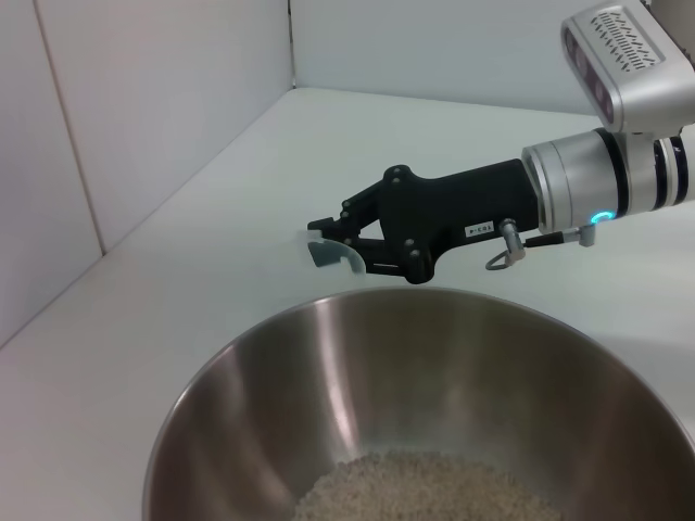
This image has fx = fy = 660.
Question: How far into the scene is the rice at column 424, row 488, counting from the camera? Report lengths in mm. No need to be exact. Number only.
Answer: 352

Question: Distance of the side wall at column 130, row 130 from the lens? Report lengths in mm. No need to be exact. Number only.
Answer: 546

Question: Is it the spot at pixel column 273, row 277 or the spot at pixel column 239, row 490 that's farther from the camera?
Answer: spot at pixel column 273, row 277

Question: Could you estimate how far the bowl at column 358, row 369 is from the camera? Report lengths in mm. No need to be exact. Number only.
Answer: 358

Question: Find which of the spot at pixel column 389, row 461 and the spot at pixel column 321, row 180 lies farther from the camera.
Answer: spot at pixel column 321, row 180

